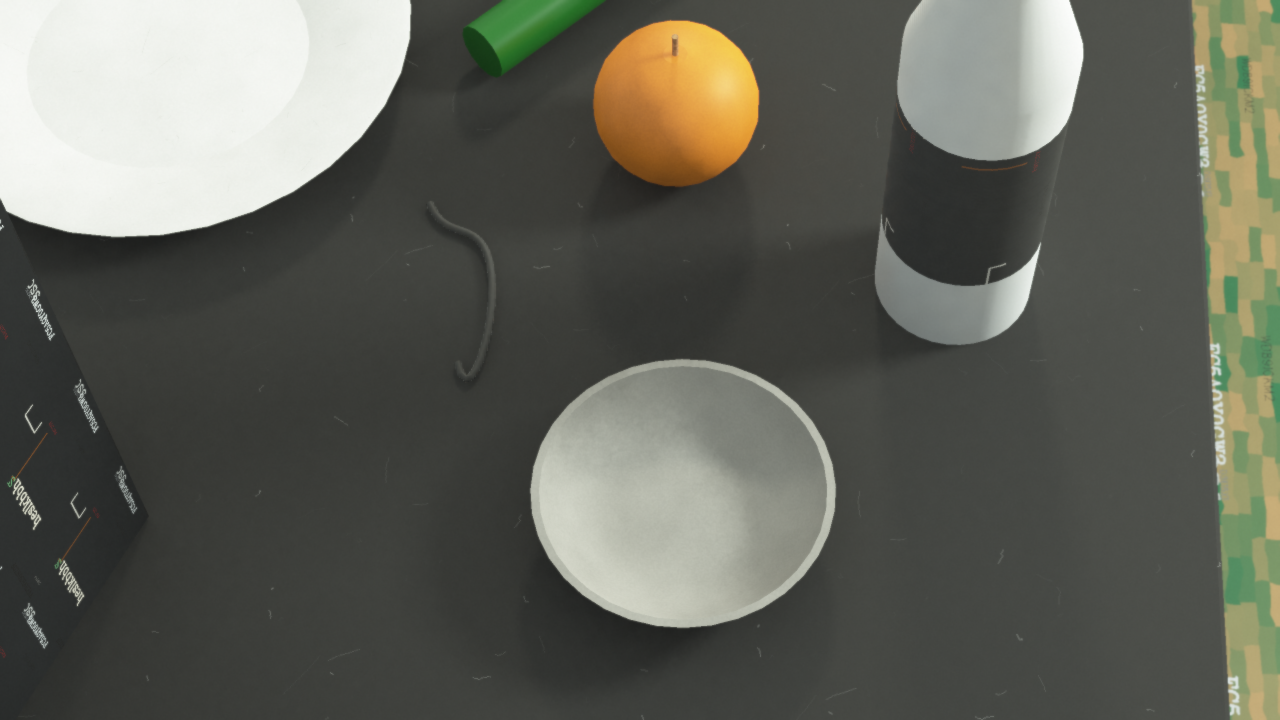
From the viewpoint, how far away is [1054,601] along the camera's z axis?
0.758m

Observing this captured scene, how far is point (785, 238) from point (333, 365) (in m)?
0.184

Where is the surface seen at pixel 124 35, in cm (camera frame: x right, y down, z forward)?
(-21.8, -13.7, 90.4)

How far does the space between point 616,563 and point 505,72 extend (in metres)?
0.230

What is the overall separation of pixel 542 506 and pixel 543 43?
22.5 cm

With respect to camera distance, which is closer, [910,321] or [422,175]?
[910,321]

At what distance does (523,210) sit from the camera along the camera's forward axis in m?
0.855

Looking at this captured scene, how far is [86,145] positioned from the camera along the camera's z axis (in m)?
0.873

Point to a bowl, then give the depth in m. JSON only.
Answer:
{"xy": [683, 493], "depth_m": 0.780}

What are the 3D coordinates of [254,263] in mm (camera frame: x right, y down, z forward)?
(-152, -38, 844)

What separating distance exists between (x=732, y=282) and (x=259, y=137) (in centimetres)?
20.4

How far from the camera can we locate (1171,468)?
785 millimetres

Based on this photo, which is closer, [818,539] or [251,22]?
[818,539]

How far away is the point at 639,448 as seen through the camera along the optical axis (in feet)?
2.591

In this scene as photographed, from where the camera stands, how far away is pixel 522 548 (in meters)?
0.774

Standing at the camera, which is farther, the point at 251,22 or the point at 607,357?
the point at 251,22

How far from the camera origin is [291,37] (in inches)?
35.47

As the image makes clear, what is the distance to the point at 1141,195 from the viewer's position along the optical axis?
851mm
